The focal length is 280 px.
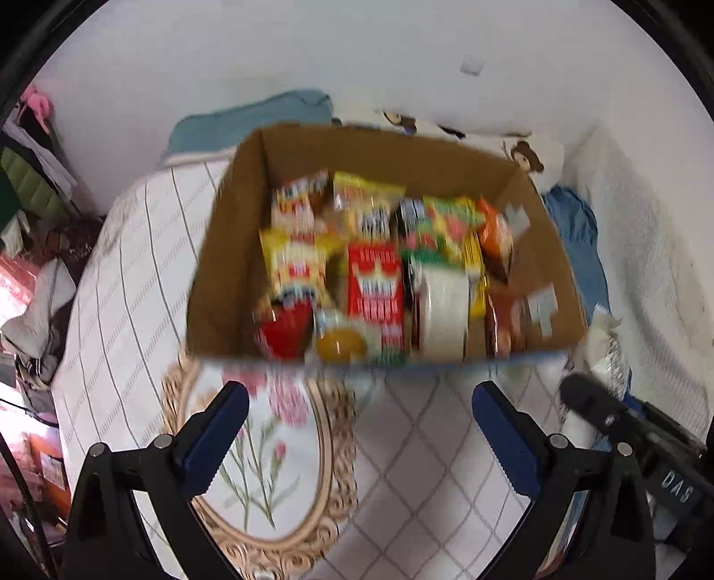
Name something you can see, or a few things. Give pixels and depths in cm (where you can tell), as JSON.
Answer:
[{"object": "brown cardboard box", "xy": [232, 250], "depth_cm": 22.3}, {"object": "white quilted cover", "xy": [429, 469], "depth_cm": 23.0}, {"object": "white wall", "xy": [357, 58]}]

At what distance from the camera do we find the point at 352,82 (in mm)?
790

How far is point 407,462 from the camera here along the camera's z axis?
231mm

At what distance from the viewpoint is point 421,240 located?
260mm

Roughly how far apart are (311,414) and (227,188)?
0.720 ft

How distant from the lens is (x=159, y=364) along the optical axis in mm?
232

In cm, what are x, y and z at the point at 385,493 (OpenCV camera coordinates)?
(2.7, 18.6, 22.0)

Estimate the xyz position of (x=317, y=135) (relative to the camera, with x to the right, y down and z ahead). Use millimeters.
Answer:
(-43, -180, 256)

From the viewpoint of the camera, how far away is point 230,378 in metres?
0.243

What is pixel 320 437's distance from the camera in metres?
0.236

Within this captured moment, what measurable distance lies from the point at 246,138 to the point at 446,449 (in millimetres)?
372

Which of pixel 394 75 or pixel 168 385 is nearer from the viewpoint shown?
pixel 168 385

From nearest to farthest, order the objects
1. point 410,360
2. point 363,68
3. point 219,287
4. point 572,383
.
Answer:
point 572,383
point 219,287
point 410,360
point 363,68

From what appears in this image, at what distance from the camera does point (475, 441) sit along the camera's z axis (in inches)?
9.54

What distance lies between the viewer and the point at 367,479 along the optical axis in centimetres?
22.4

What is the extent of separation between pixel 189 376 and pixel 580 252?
48.59 inches

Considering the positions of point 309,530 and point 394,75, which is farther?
point 394,75

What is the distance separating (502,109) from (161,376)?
4.336 ft
